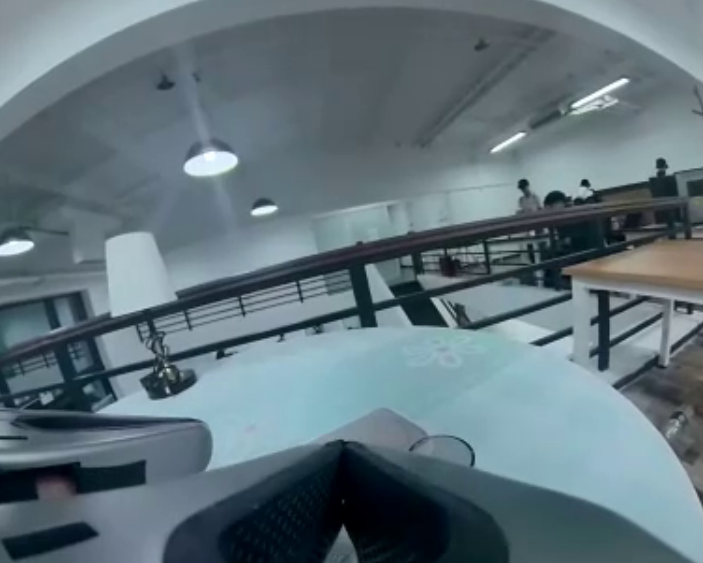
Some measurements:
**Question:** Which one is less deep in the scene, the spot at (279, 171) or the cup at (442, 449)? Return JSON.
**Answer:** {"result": "cup at (442, 449)"}

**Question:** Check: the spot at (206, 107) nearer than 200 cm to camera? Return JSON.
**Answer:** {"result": false}

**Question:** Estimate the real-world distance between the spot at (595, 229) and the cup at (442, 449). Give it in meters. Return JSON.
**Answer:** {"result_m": 1.585}

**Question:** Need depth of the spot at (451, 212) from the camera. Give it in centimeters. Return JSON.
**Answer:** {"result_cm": 576.7}

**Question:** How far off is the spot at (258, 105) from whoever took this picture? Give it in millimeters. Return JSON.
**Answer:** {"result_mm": 3581}

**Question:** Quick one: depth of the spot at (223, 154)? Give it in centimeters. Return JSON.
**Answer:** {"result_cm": 232.4}

